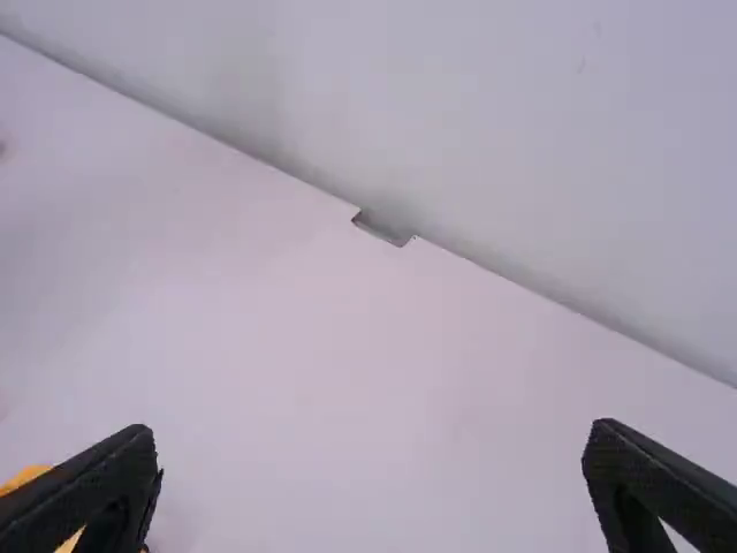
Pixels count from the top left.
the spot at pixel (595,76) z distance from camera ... 348 millimeters
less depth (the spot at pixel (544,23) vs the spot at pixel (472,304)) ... The spot at pixel (544,23)
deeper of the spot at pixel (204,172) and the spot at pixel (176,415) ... The spot at pixel (204,172)
